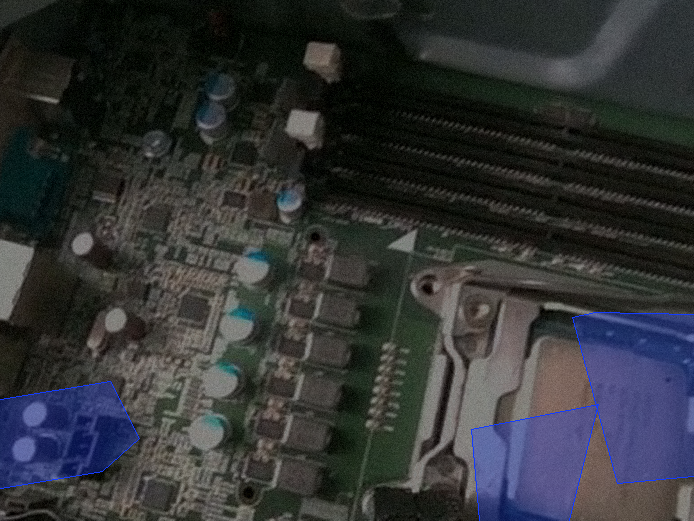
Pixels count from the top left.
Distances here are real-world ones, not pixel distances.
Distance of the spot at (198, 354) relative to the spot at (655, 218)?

About 4.9 in

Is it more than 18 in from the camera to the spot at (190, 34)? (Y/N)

N

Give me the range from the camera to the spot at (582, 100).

About 7.7 in

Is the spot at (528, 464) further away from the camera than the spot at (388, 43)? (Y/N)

N

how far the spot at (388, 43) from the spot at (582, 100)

About 2.3 in

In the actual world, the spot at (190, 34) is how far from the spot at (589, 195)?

About 4.8 in

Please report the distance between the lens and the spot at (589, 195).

About 7.3 in

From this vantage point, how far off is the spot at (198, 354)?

About 7.2 in

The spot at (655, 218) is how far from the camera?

About 7.3 in

